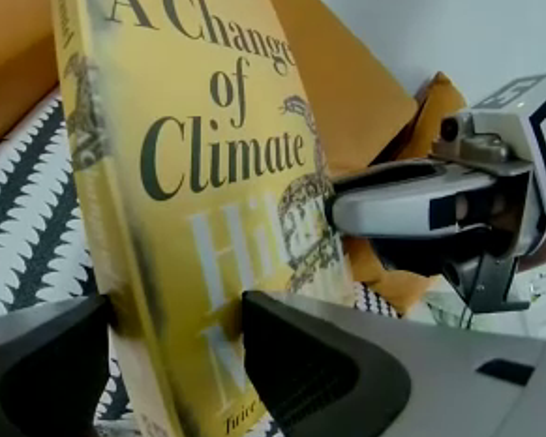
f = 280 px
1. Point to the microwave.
This photo doesn't show any microwave.
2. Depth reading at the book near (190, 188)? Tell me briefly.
Approximately 9.9 centimeters.
